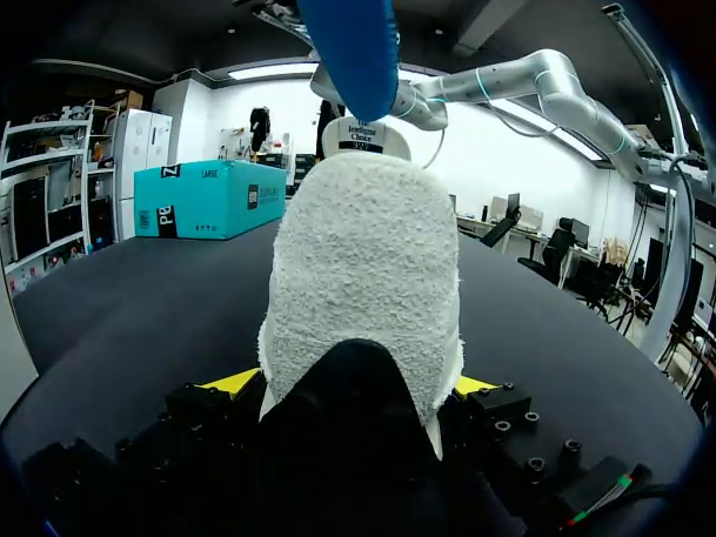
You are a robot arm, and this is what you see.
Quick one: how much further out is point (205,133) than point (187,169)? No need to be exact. 2.5 metres.
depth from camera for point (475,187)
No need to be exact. 3.1 metres.
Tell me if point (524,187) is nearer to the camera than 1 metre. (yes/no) No.
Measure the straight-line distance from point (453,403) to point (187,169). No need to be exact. 0.5 metres.
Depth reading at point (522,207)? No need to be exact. 3.2 metres.
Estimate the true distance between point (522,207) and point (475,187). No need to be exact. 0.9 metres.
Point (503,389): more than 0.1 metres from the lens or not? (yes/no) No.
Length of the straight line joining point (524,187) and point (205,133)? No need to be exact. 5.0 metres.
